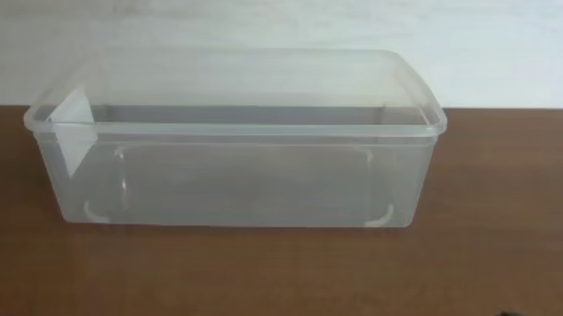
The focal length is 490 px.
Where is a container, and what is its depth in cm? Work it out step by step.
Position in the image: (194, 137)
Endpoints: (36, 138), (437, 138)
Apparent size = 437 - 36 = 401 px
Actual size ≈ 29.0 cm
Distance from the camera = focal length * actual size / apparent size = 490 * 29.0 / 401 = 35.4 cm
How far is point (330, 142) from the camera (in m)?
0.353
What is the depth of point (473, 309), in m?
0.332
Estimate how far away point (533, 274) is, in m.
0.362
